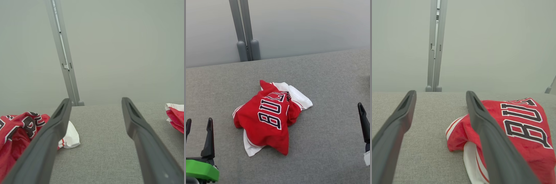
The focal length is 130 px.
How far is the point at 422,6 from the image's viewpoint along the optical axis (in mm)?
575

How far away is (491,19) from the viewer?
2.403 ft

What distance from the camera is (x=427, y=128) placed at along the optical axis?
0.293 meters

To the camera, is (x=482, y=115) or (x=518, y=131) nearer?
(x=482, y=115)

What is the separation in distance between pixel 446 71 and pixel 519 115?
0.621m

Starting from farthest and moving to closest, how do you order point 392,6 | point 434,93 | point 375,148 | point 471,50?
point 471,50 → point 392,6 → point 434,93 → point 375,148

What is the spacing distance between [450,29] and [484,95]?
42.1 cm

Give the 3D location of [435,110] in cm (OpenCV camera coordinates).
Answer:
(-8.5, 5.4, 36.3)

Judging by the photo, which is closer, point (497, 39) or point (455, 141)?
point (455, 141)

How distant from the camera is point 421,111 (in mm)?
346

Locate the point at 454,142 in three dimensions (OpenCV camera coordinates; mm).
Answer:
(-18, 95, 240)

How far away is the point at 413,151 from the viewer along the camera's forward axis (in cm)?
23.5

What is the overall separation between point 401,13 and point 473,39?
0.419 m

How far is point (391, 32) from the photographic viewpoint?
22.46 inches

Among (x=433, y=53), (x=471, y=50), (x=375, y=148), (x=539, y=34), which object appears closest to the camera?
(x=375, y=148)

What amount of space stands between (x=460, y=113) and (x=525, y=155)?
20.2 cm

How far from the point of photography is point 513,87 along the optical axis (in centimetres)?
105.1

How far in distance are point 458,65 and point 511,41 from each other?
0.362 m

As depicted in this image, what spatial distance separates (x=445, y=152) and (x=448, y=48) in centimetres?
60.7

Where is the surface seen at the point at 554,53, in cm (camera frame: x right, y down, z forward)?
(65.0, -28.0, 102.6)

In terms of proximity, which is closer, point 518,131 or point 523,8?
point 518,131

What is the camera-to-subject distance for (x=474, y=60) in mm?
819

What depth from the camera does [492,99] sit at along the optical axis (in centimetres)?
50.0
